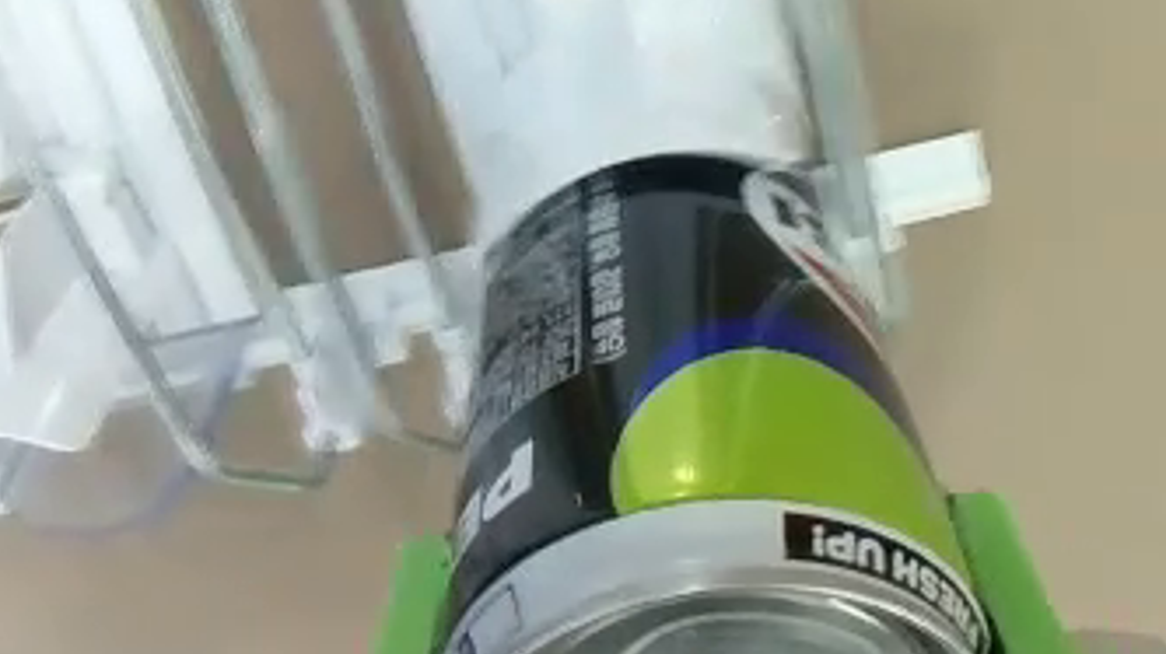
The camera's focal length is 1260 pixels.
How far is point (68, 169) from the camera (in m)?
0.23
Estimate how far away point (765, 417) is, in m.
0.12
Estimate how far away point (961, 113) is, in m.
0.25
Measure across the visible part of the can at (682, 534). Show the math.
True size ≈ 4.9 cm
Endpoints: (457, 563), (944, 502)
Size in the image = √((944 − 457)² + (563 − 502)²) = 491 px
